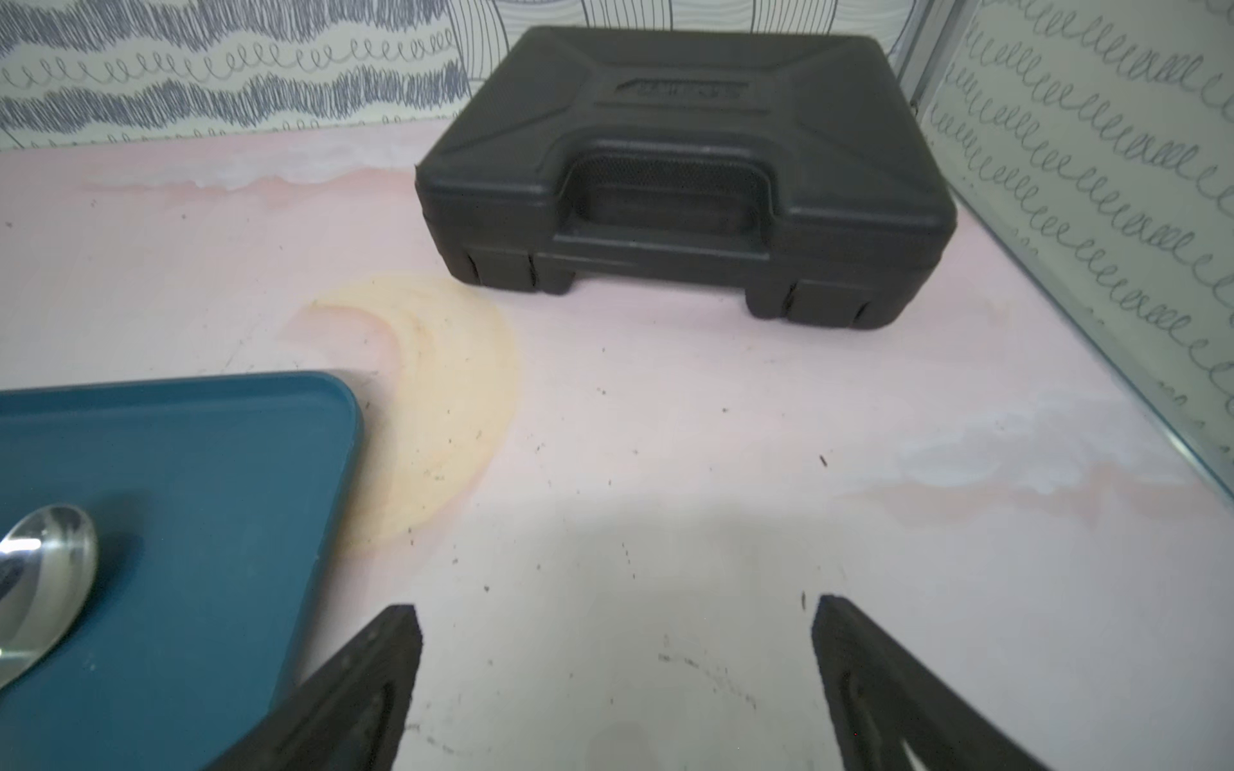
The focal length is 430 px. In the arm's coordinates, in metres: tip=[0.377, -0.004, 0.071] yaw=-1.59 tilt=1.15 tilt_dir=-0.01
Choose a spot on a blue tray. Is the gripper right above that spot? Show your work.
Blue tray: pixel (207, 467)
Where the gripper would land: (616, 666)
Gap right in the image ≈ -0.168 m
Gap up in the image ≈ 0.064 m
Image right, in the arm's axes = (cos(yaw), sin(yaw)) = (cos(-1.59), sin(-1.59)) = (-0.019, -1.000)
Image up, in the arm's axes = (-sin(yaw), cos(yaw)) = (1.000, -0.019)
Move = gap right · image right + gap up · image up = -0.168 · (-0.019, -1.000) + 0.064 · (1.000, -0.019) = (0.067, 0.167) m
Target = tip + move = (0.377, -0.004) + (0.067, 0.167) = (0.444, 0.163) m
Distance to move = √(0.067² + 0.167²) = 0.180 m
Lined up (within 0.02 m)? 0.180 ≥ 0.02, so no
